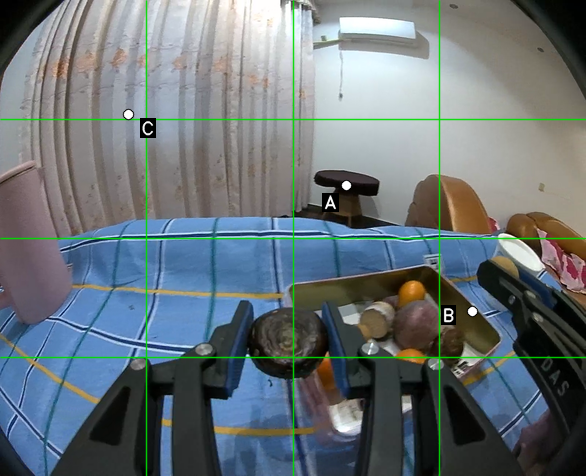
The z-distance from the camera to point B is 18 centimetres.
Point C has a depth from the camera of 66 centimetres.
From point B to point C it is 123 centimetres.
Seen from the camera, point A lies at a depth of 179 centimetres.
